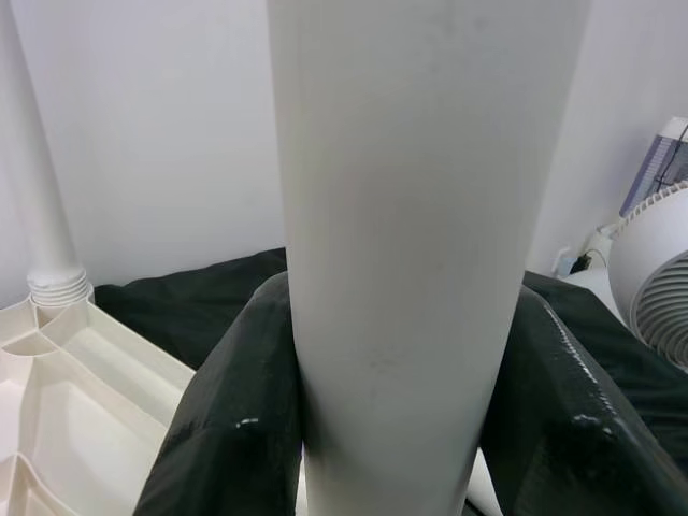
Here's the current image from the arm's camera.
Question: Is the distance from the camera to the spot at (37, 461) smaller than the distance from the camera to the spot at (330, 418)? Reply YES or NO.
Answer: NO

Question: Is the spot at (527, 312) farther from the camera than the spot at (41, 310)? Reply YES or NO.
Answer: NO

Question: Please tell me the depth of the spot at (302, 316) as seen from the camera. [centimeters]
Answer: About 6cm from the camera.

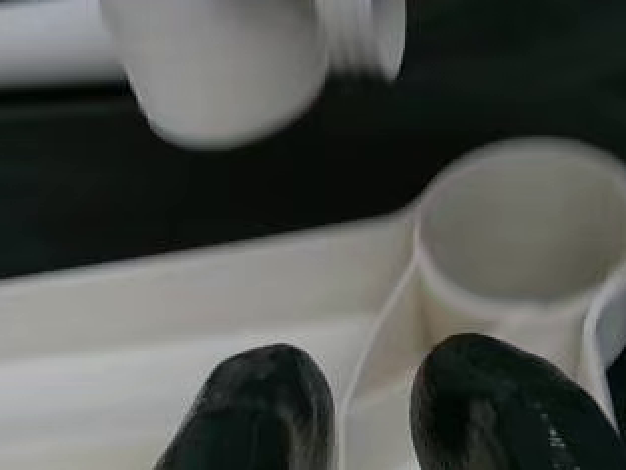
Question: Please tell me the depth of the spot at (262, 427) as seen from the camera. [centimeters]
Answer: About 7cm from the camera.

